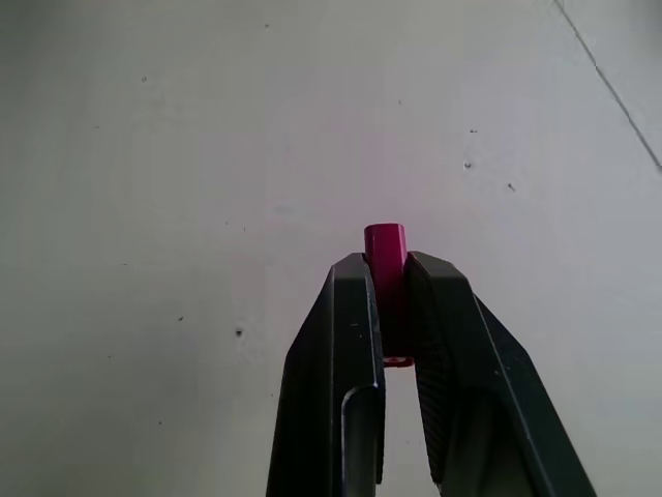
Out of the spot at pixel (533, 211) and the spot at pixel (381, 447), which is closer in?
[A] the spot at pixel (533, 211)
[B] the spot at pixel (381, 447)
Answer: B
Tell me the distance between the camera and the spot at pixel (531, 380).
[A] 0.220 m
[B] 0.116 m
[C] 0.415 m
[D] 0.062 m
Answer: D
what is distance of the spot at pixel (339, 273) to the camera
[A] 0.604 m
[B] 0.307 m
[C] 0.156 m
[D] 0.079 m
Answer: D
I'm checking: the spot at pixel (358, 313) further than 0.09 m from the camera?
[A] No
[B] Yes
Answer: A
